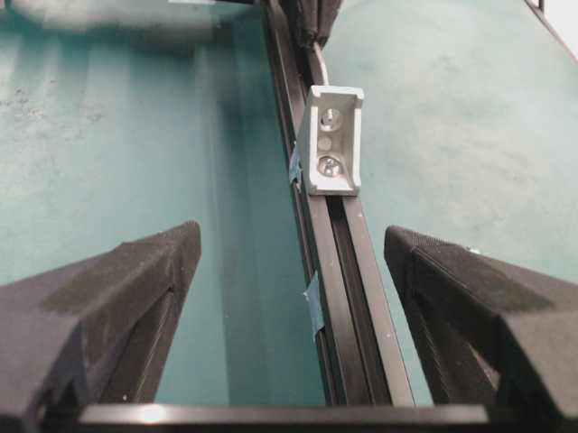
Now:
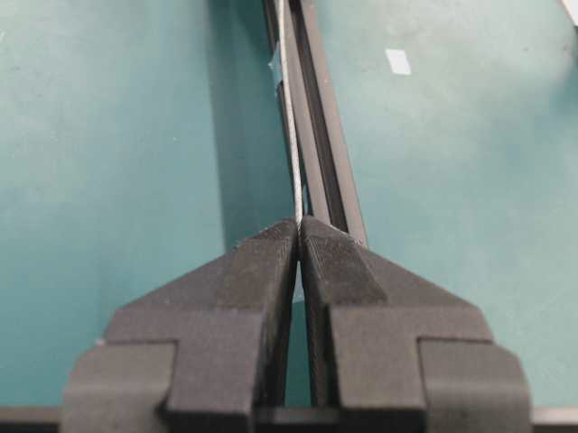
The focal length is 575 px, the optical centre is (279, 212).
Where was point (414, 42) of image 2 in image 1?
[490, 235]
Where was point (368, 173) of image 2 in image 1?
out of view
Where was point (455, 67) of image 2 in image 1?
[547, 266]
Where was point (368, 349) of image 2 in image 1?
moved
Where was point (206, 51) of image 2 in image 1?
[219, 266]
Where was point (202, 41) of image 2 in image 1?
[215, 251]
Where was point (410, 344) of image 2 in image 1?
moved
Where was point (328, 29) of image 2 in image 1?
[378, 223]
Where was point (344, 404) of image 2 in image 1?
on the gripper
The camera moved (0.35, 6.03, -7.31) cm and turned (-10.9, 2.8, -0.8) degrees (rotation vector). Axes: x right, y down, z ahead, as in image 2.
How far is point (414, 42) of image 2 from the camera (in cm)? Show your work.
In image 1: (490, 235)
Lens distortion: small
Corrected for the turn = (490, 235) rotated by (10.9, -2.8, 0.8) degrees = (461, 128)
Disparity in y = 128 - 42 = 86 px
Pixels from centre = 128 - 212 = -84 px
Depth = (focal length × move down - pixels from centre × move ahead) / disparity = (575 × 6.03 - (-84) × (-7.31)) / 86 = (3467.25 - 614.04) / 86 = 2853.21 / 86 = 33.2 cm
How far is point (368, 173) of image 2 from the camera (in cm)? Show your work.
In image 1: out of view, so can't triangulate
Estimated depth ≈ 27.5 cm
